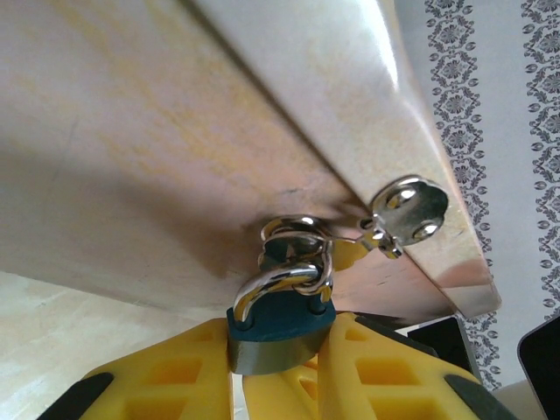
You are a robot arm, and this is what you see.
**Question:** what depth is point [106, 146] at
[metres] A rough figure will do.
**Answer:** Roughly 0.05 meters from the viewpoint.

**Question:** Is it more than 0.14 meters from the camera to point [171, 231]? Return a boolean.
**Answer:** False

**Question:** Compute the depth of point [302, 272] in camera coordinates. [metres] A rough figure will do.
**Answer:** 0.07 meters or so.

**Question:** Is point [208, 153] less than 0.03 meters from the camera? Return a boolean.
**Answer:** False

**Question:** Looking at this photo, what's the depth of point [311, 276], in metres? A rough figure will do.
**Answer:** Its depth is about 0.07 meters.

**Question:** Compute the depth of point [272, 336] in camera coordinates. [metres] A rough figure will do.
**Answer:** I'd say 0.07 meters.

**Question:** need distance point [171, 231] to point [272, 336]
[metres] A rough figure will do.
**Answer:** My estimate is 0.03 meters.

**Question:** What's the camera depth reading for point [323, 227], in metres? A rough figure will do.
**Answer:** That's 0.06 meters.

